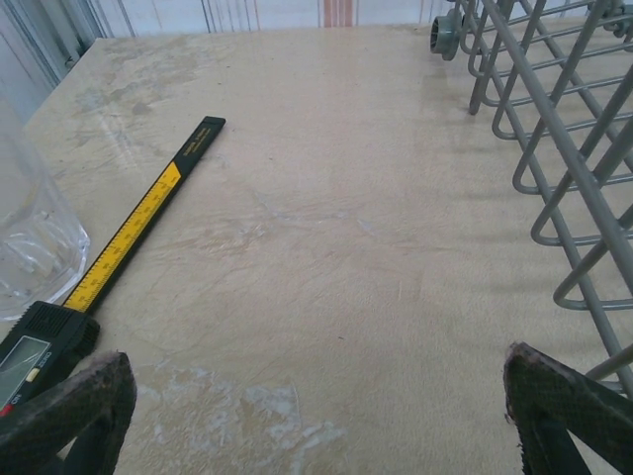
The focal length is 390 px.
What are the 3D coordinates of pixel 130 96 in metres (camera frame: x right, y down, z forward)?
(-0.150, -0.114, 0.315)

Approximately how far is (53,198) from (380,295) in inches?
6.69

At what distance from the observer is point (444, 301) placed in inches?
7.09

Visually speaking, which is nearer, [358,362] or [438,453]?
[438,453]

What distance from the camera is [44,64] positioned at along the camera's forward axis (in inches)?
14.83

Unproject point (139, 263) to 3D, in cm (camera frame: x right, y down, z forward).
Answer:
(-9.2, 1.5, 20.5)

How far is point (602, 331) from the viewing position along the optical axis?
0.129 m

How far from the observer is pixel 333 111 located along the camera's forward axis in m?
0.282

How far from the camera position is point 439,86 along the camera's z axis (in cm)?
29.5

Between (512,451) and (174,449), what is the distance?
127mm

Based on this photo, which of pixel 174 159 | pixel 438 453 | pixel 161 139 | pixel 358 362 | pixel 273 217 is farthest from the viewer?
pixel 161 139

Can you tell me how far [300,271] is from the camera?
0.196 meters

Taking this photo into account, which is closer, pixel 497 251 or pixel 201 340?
pixel 201 340

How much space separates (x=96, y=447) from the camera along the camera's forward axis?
8.1cm

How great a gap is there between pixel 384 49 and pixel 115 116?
231mm

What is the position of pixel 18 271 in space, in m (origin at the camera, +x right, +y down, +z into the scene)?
(-0.140, 0.017, 0.181)

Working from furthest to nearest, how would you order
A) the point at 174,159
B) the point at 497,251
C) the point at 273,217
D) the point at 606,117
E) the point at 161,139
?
1. the point at 161,139
2. the point at 174,159
3. the point at 273,217
4. the point at 497,251
5. the point at 606,117

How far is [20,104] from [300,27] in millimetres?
279

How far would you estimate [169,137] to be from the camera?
0.901 feet

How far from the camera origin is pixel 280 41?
36.1 cm

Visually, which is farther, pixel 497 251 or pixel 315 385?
pixel 497 251

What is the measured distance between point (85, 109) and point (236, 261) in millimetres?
211

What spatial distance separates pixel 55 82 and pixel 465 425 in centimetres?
46.0
